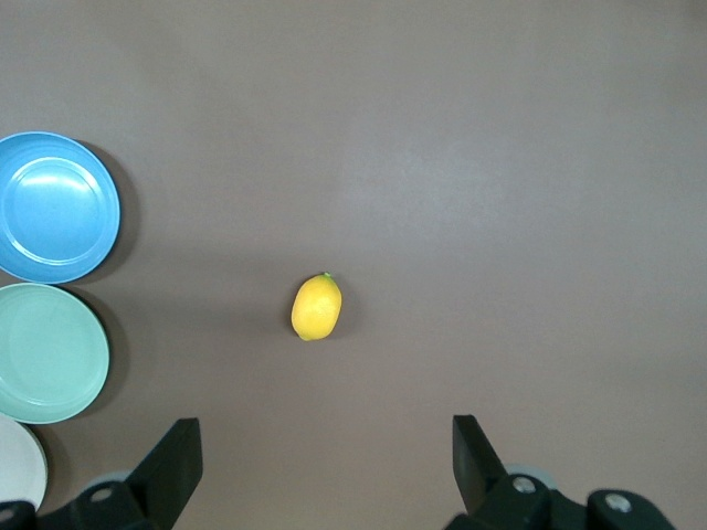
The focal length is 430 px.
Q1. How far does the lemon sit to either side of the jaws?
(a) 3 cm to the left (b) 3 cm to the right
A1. a

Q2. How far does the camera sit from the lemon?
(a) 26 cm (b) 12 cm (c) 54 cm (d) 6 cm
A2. c

